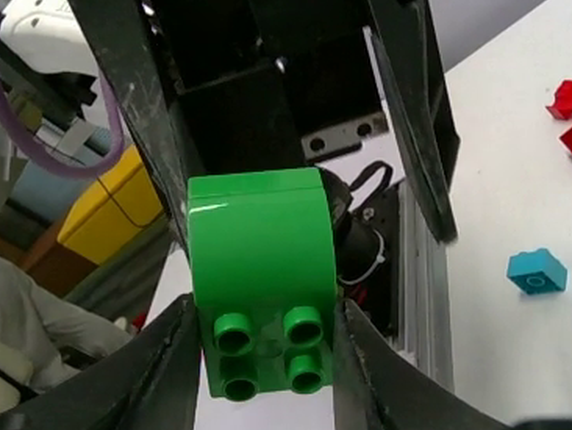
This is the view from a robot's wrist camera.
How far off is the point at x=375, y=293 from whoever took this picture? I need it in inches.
about 24.6 in
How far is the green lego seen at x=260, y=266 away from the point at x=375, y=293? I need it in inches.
about 19.9 in
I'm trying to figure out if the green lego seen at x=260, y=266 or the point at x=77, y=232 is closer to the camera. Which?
the green lego seen at x=260, y=266
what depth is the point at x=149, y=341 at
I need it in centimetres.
about 10.9 cm
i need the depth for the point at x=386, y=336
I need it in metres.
about 0.585 m
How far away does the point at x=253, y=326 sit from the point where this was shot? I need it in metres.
about 0.139 m
